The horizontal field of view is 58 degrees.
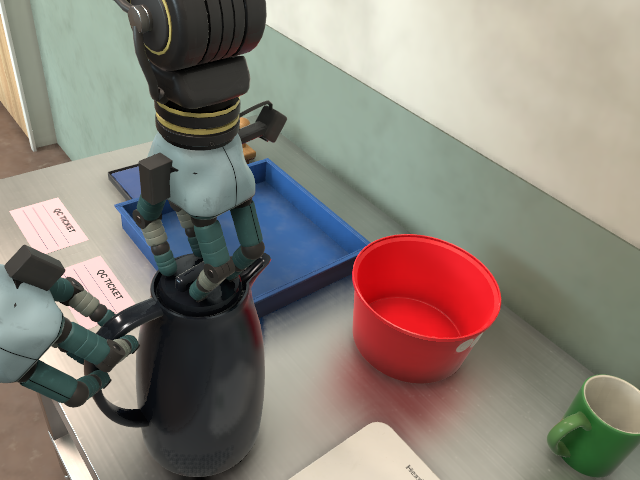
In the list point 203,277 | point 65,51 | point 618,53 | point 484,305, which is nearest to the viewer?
point 203,277

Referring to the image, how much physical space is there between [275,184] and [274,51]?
28.4 cm

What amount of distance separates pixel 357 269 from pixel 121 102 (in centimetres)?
140.5

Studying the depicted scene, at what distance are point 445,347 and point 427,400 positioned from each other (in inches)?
3.47

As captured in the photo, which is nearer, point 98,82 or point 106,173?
point 106,173

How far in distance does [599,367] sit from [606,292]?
4.58 inches

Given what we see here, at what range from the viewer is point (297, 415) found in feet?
2.264

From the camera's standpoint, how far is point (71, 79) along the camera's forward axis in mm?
2207

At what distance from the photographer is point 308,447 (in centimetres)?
65.9

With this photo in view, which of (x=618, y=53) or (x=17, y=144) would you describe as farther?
(x=17, y=144)

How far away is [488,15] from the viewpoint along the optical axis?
2.446 ft

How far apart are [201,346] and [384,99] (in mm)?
578

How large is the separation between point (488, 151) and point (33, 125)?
7.744 ft

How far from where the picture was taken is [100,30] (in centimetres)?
180.7

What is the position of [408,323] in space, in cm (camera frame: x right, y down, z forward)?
(12.6, 11.9, 82.4)

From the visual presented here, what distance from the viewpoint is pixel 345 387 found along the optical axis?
0.730 metres

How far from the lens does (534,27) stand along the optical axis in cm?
70.3

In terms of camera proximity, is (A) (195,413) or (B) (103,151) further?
(B) (103,151)

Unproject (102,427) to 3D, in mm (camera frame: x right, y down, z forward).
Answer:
(-244, 211, 648)

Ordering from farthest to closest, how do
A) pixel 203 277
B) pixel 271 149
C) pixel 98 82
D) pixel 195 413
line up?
pixel 98 82 > pixel 271 149 > pixel 195 413 > pixel 203 277

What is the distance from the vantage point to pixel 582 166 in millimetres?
714

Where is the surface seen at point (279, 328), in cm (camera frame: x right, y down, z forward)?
(-5.6, 12.2, 79.2)

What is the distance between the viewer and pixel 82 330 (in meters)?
0.415
